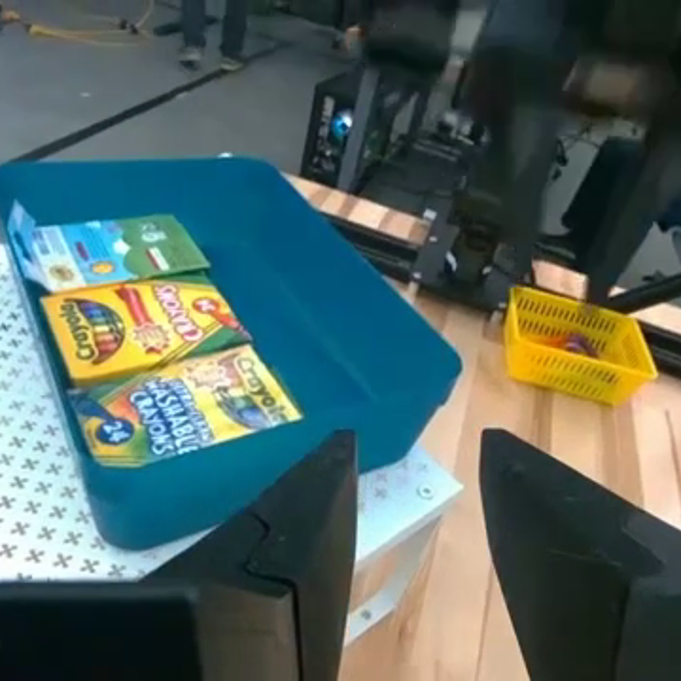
### Can you confirm the jaws are lined up with the blue tray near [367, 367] to within 4 cm?
no

